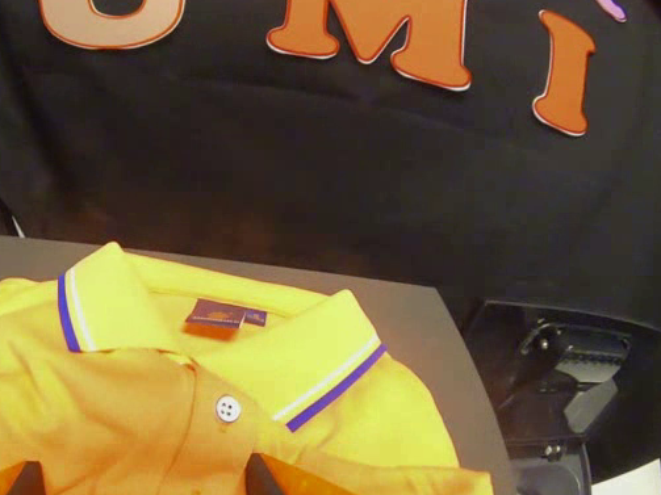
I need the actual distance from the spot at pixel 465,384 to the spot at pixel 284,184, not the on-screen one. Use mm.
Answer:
It comes to 661mm.
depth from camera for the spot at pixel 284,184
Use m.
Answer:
Looks like 0.872m.
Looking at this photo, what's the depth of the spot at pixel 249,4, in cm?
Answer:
Depth: 66.6cm.
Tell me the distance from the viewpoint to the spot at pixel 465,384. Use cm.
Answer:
The spot at pixel 465,384 sits about 29.2cm away.
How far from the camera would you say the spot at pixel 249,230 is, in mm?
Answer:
931mm, roughly.
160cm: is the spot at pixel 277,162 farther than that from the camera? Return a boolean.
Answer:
False
